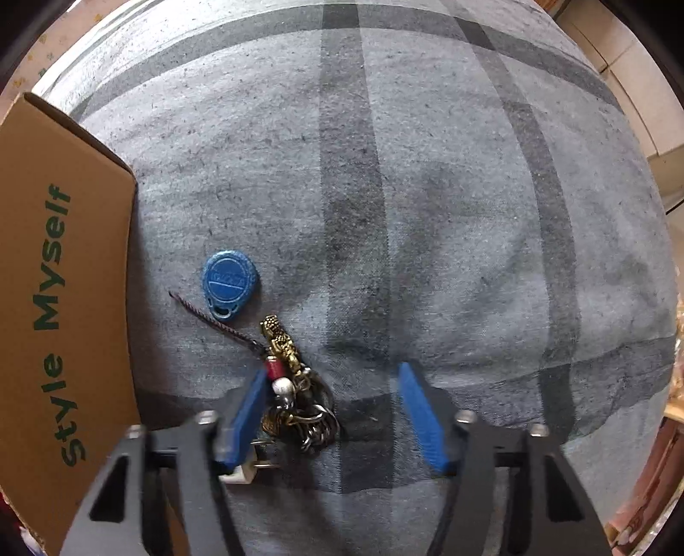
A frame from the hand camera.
The direct distance between point (x=405, y=510) and the keychain at (x=295, y=398) works out to 9cm.
The plaid bedcover at (x=428, y=193) appears at a camera distance of 11cm.
The camera is separated from the keychain at (x=295, y=398) by 11cm.
Comparing point (x=464, y=415) with point (x=267, y=453), the nearer to the camera is point (x=464, y=415).
Taking depth into account, point (x=464, y=415) and the plaid bedcover at (x=428, y=193) are 9cm apart.
Point (x=201, y=298) and point (x=505, y=288) are 14cm apart.
The Euclidean distance from point (x=454, y=119) to point (x=480, y=365) measures 13cm.
Seen from the camera, point (x=201, y=298) lies at a depth of 11cm.
